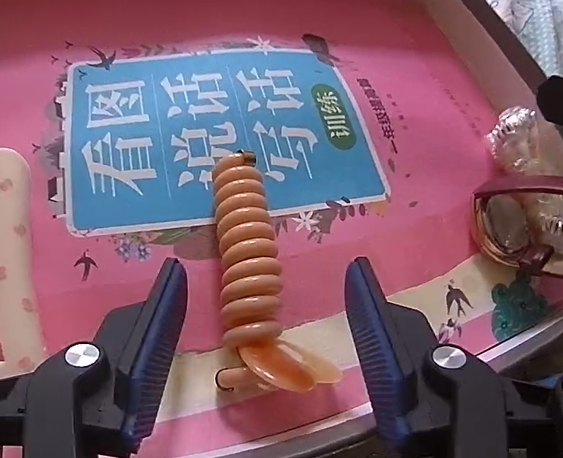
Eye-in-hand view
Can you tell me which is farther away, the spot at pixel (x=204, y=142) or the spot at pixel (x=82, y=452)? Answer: the spot at pixel (x=204, y=142)
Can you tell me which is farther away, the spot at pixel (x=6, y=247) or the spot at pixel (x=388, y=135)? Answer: the spot at pixel (x=388, y=135)
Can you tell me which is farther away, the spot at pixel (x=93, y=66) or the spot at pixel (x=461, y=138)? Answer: the spot at pixel (x=461, y=138)
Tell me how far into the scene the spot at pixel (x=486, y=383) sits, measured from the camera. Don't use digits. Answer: seven centimetres
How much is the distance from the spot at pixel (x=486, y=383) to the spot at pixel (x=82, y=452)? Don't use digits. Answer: seven centimetres
